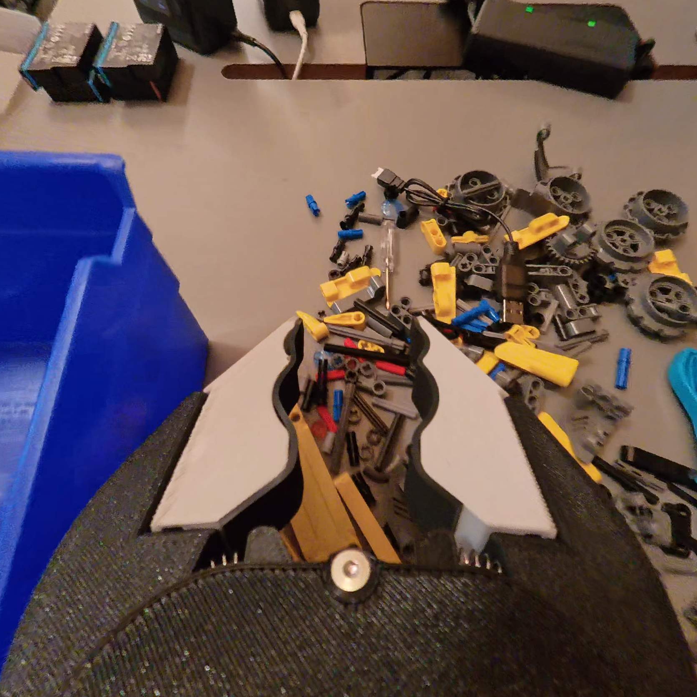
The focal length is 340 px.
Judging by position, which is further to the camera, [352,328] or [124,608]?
[352,328]

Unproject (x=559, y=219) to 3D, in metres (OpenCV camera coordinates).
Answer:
(0.130, -0.079, 0.204)

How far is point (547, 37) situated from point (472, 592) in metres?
0.384

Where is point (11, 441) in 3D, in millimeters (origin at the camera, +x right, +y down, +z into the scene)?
(-163, 46, 166)

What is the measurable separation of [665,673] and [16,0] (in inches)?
101.94

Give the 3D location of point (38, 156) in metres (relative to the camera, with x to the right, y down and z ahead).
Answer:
(-0.087, -0.054, 0.098)

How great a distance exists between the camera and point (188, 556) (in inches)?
2.24

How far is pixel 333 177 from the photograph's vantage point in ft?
0.782

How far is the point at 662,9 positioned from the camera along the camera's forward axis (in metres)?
0.325

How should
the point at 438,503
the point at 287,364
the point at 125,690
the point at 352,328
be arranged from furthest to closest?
the point at 352,328
the point at 287,364
the point at 438,503
the point at 125,690

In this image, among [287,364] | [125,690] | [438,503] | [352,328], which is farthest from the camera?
[352,328]

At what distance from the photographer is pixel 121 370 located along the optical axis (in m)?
0.100

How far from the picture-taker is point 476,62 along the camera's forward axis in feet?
0.946

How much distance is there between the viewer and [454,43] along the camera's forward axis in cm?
30.2

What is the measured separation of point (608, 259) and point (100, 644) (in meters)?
0.263

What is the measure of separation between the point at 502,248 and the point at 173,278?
7.26 inches

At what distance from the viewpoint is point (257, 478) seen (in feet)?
0.229

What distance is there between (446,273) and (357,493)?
12.9 cm

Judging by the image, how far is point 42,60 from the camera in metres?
0.245

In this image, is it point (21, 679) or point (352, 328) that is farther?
point (352, 328)

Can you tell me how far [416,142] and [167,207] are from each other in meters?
0.182

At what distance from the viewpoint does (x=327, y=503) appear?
0.151 m
